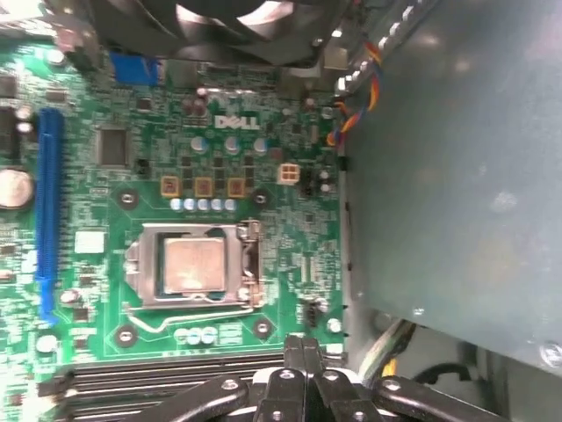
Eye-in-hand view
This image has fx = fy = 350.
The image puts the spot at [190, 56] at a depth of 6.1 in.
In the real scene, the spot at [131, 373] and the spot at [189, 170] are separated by 4.5 in, point to point.
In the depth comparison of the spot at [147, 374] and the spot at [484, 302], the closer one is the spot at [484, 302].
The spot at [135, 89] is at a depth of 7.9 in.
